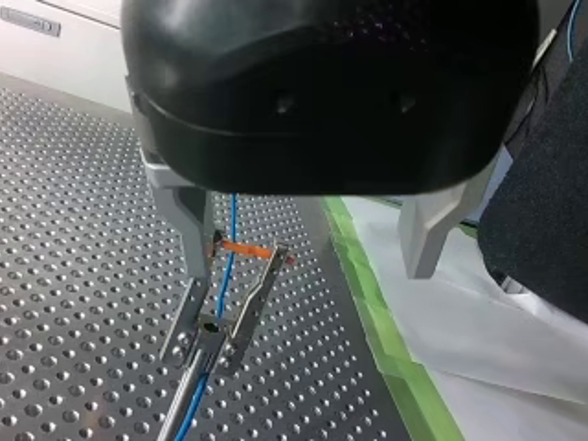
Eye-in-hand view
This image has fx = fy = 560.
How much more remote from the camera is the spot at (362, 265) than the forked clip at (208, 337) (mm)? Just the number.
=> 432
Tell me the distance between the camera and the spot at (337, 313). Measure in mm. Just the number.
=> 524
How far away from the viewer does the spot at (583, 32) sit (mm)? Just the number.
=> 1136
